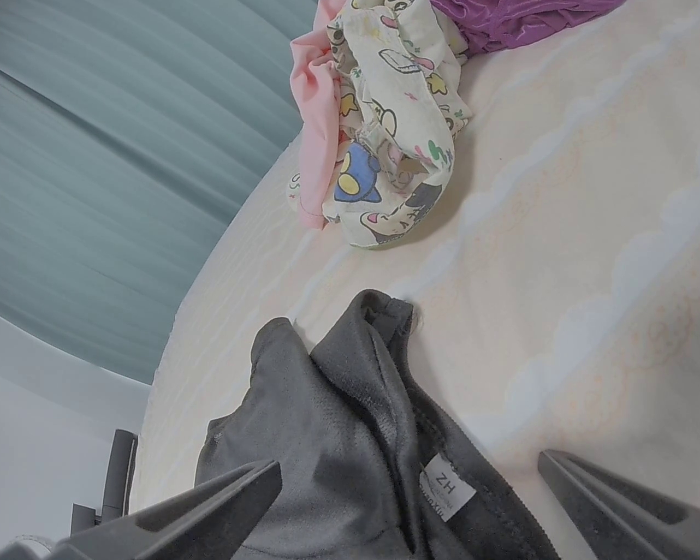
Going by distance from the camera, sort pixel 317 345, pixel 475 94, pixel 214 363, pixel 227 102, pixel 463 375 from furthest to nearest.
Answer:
pixel 227 102 > pixel 214 363 > pixel 475 94 > pixel 317 345 > pixel 463 375

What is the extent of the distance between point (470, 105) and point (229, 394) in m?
0.336

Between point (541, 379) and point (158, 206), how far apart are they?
1848mm

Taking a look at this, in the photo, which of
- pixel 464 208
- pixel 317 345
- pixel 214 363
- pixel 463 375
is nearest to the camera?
pixel 463 375

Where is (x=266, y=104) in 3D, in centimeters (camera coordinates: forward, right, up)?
(128.6, -42.5, 84.9)

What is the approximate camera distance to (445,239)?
0.445 ft

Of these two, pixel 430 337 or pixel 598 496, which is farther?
pixel 430 337

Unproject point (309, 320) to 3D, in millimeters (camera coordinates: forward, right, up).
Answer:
(199, -28, -28)

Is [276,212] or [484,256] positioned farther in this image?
[276,212]

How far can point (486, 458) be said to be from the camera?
72 millimetres

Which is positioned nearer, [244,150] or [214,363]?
[214,363]

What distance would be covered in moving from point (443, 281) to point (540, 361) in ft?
0.191

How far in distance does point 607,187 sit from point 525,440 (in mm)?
100

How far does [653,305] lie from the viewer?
0.053 metres

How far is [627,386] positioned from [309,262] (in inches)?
9.18

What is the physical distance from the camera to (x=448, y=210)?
0.145m

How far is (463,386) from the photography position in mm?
91

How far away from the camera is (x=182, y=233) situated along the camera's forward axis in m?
1.575

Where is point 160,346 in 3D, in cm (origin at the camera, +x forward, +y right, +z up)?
(201.2, -150.0, -46.7)

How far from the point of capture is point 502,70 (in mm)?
190

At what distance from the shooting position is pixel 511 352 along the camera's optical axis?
8.3 cm

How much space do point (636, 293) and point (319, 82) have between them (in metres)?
0.248

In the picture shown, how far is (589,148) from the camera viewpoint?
94 mm
